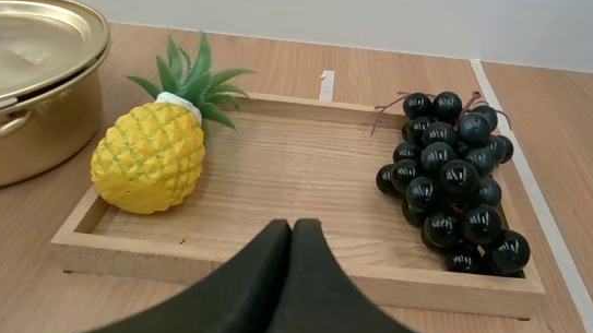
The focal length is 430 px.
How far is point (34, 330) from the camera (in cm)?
20.5
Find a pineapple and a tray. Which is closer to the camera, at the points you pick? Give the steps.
Pineapple: at (149, 157), depth ≈ 22.4 cm
Tray: at (301, 158), depth ≈ 31.1 cm
Comparison: 22.4 < 31.1
Closer: pineapple
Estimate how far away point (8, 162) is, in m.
0.258
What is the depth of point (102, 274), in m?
0.231
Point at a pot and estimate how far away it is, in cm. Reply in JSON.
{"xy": [49, 40], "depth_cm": 29.1}
